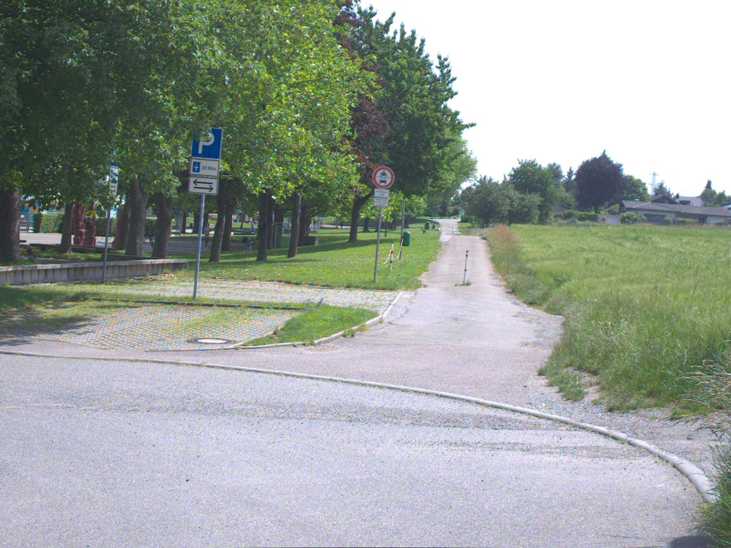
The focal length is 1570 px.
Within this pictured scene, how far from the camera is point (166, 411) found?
1479 centimetres

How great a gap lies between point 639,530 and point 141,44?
17.3 metres

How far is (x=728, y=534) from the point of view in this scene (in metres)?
7.87

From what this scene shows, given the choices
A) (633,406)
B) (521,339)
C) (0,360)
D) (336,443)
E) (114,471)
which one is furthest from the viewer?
(521,339)

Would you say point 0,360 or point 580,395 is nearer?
point 580,395

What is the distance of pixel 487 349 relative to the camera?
23953mm

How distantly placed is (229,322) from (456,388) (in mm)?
10137

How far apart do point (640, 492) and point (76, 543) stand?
382 centimetres

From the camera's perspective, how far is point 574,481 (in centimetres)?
1063

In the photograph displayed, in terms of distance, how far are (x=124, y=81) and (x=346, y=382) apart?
884 centimetres

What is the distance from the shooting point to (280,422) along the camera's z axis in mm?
14113

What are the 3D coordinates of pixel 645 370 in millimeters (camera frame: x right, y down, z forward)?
(2973, 1018, 16660)

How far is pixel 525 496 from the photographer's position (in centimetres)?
983

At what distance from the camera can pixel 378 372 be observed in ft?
63.6

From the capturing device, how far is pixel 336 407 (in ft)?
51.1

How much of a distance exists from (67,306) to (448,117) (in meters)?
51.5

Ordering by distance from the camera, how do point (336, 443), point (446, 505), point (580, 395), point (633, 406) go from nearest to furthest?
point (446, 505) → point (336, 443) → point (633, 406) → point (580, 395)

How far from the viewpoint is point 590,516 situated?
907cm

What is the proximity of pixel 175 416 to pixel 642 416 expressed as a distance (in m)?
4.32

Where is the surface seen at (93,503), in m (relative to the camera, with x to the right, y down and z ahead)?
(-1.64, 1.37, 9.42)

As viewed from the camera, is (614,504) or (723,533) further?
(614,504)

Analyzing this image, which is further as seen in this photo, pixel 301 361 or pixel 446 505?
pixel 301 361

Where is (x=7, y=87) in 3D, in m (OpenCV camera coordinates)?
(-5.34, -2.77, 23.35)
